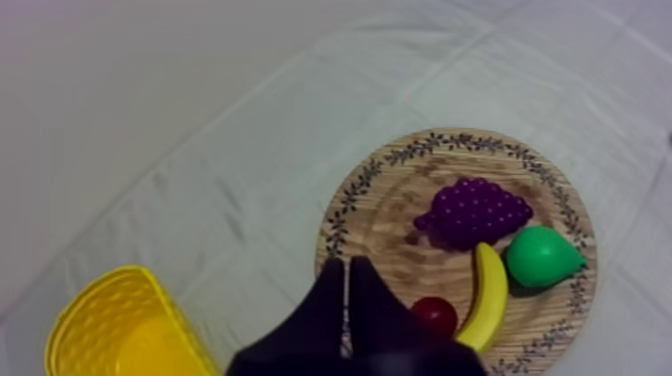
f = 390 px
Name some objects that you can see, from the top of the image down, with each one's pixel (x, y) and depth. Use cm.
1. purple toy grapes: [469, 212], 38.6 cm
2. round wooden plate: [372, 213], 45.8 cm
3. green toy pear: [539, 256], 34.2 cm
4. red toy fruit: [436, 312], 34.8 cm
5. yellow toy banana: [486, 318], 34.2 cm
6. yellow plastic basket: [123, 323], 41.8 cm

